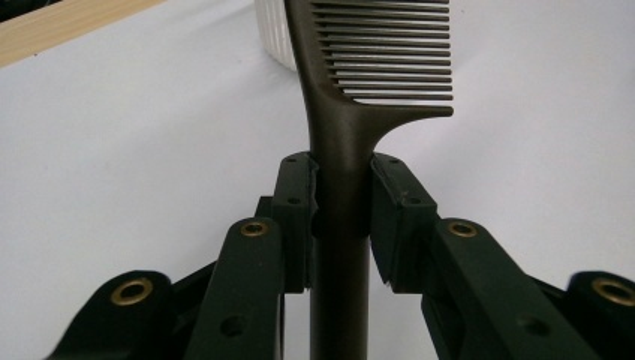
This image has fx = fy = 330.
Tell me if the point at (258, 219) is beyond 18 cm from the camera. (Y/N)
N.
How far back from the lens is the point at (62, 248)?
Roughly 0.178 m.
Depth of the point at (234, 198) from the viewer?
Roughly 0.196 m.
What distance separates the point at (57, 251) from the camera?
Roughly 0.178 m.
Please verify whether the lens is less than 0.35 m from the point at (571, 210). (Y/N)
Y.
